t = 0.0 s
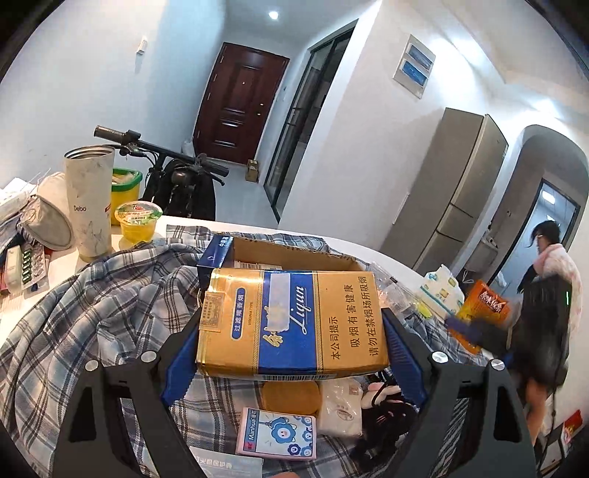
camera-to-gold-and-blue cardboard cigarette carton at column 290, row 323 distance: 10 centimeters
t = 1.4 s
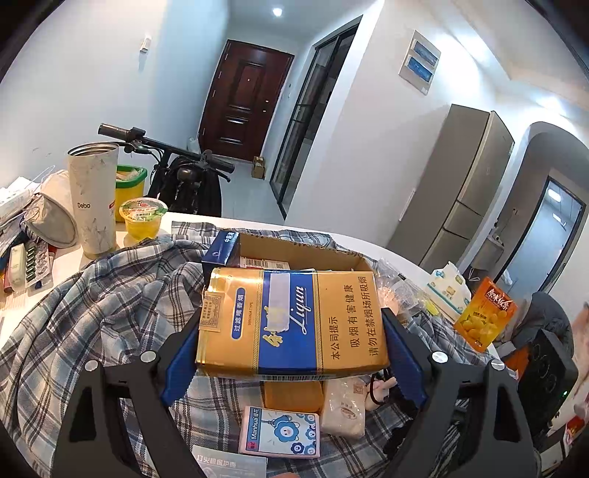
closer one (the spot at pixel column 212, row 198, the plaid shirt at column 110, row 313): The plaid shirt at column 110, row 313
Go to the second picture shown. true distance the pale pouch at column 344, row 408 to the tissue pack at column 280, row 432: 8 centimeters
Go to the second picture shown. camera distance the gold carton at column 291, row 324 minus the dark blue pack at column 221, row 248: -9 centimeters
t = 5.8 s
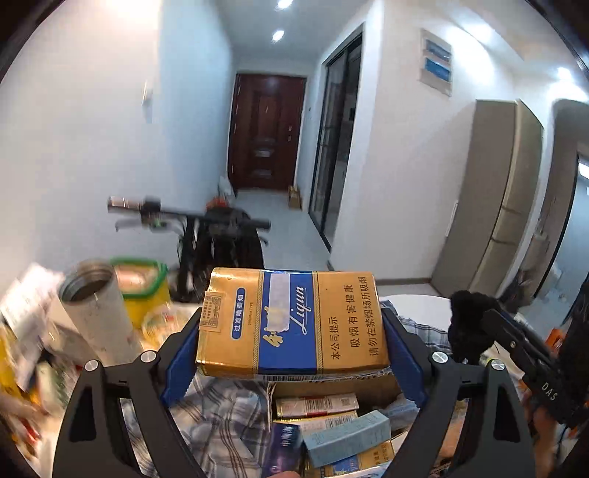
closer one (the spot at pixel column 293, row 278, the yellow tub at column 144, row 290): The spot at pixel column 293, row 278
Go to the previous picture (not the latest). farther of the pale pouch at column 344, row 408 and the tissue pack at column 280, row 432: The pale pouch
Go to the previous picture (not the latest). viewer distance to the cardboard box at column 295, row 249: 30 centimeters
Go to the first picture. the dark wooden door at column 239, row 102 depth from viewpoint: 322 centimeters
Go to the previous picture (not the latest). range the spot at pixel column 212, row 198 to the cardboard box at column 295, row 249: 96 centimeters
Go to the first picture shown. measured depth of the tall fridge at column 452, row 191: 137 centimeters
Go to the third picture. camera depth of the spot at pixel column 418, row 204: 148 centimeters
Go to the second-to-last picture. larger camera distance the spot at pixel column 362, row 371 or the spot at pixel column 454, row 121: The spot at pixel column 454, row 121
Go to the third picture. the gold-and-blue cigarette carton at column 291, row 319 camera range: 10 centimeters
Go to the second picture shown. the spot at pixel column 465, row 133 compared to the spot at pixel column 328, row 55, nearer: The spot at pixel column 465, row 133
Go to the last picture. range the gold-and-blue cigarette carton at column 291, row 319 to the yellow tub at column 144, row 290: 30 centimeters
